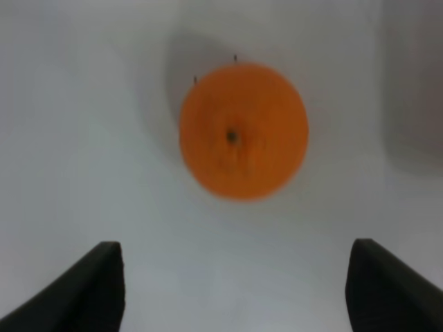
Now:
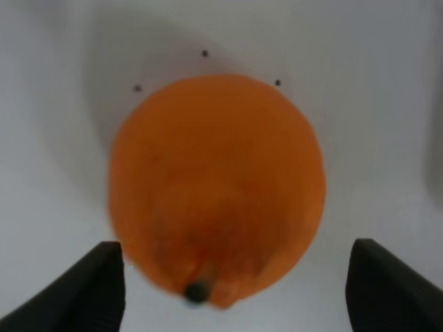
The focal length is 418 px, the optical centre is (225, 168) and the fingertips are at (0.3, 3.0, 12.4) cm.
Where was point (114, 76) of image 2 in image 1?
[181, 71]
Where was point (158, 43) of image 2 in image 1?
[207, 50]
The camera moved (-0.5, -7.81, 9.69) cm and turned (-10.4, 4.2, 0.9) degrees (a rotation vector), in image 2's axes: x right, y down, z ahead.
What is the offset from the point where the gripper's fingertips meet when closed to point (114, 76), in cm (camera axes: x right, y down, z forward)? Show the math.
Match in image 1: (181, 71)
Lens distortion: small
Corrected for the turn = (181, 71) rotated by (10.4, -4.2, -0.9) degrees = (144, -14)
Parallax in y = -14 - 76 = -90 px
Pixels from centre = -14 - 168 = -182 px
Depth = (focal length * move down - pixels from centre * move ahead) / parallax = (418 * (-7.81) - (-182) * 9.69) / (-90) = (-3264.58 - (-1763.58)) / (-90) = -1501 / (-90) = 16.7 cm
Right of the camera = (x - centre x) * depth / focal length = (114 - 225) * 16.7 / 418 = -4.4 cm
Down from the camera = (y - centre y) * depth / focal length = (76 - 168) * 16.7 / 418 = -3.7 cm
Offset = (right, down, depth) - fingertips = (-4.4, -3.7, 16.7) - (0.3, 3.0, 12.4) = (-4.7, -6.7, 4.3) cm
Between the fingers? no
